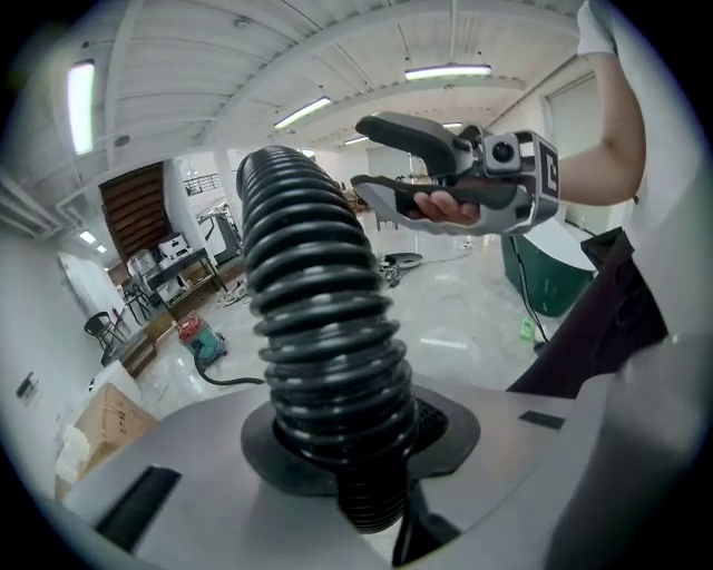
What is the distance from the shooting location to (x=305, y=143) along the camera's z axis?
4.240 meters

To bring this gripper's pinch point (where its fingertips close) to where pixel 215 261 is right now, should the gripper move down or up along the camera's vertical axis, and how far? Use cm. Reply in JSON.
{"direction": "up", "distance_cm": 57.9}

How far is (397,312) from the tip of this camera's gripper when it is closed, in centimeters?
144.4

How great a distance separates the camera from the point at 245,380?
1.041 meters

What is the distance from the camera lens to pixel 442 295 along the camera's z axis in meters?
1.553

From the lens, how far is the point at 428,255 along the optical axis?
2326 millimetres

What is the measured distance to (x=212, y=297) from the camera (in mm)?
2466

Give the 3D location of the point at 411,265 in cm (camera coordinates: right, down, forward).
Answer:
(70.3, -27.4, 203.5)

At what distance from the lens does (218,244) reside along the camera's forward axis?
2954 millimetres

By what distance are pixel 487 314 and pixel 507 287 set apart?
55.3 cm

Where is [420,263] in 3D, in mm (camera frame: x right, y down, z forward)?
(873, -324, 2161)

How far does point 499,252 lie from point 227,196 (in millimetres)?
4987

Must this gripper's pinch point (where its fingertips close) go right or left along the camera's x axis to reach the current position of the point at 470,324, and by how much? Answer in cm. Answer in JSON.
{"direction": "right", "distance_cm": 92.6}

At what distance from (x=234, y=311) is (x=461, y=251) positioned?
10.835 ft

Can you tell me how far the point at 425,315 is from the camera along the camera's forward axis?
1390 millimetres

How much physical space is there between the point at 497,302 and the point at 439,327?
2.255ft

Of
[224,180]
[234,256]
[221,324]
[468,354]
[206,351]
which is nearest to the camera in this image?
[468,354]

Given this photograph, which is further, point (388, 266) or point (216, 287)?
point (216, 287)

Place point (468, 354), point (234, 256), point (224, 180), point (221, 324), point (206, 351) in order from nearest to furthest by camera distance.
point (468, 354), point (206, 351), point (221, 324), point (224, 180), point (234, 256)

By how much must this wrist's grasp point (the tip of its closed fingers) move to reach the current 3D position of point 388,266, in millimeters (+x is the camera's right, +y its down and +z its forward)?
(381, -299, 1846)

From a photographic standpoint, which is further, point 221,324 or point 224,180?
point 224,180

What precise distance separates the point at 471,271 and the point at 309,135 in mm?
5274

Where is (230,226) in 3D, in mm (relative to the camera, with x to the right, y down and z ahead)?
(-2791, -1364, 3146)

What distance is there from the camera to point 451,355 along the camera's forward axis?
1028 millimetres

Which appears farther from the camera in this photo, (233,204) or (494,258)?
(233,204)

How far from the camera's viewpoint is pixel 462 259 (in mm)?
2040

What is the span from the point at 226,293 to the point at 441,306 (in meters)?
2.948
